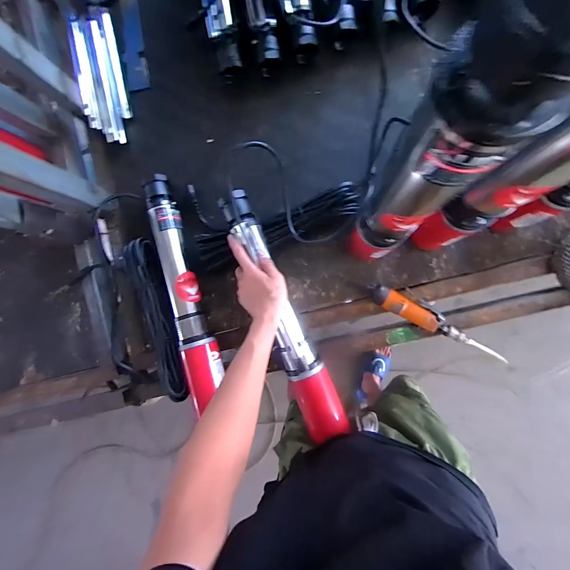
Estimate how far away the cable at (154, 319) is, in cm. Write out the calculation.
Opposite edges: (135, 239), (180, 402)
Actual span parallel to the image plane ≈ 34.3 cm
Span in the image = √((180 − 135)² + (402 − 239)²) = 169 px
Focal length ≈ 290 px
Depth = focal length × actual span / span in the image = 290 × 34.3 / 169 = 58.9 cm
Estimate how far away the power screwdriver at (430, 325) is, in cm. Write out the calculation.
Opposite edges: (369, 291), (506, 360)
Actual span parallel to the image plane ≈ 29.2 cm
Span in the image = √((506 − 369)² + (360 − 291)²) = 153 px
Depth = focal length × actual span / span in the image = 290 × 29.2 / 153 = 55.3 cm
